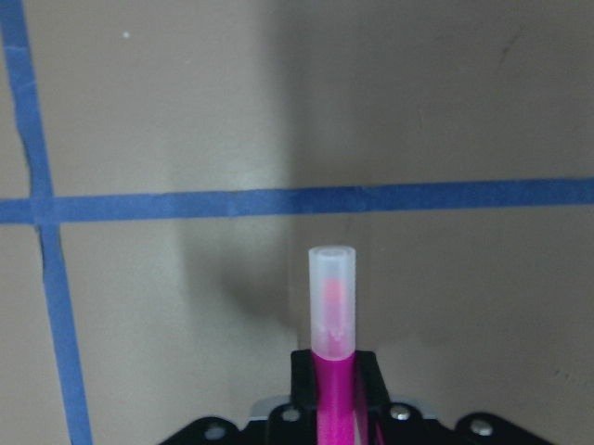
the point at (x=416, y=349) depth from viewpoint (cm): 17.3
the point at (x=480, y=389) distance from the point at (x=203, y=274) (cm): 12.2
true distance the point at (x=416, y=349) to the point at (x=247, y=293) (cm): 7.2
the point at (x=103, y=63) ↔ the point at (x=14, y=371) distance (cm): 13.1
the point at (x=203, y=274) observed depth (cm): 16.8
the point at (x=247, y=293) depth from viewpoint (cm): 17.0
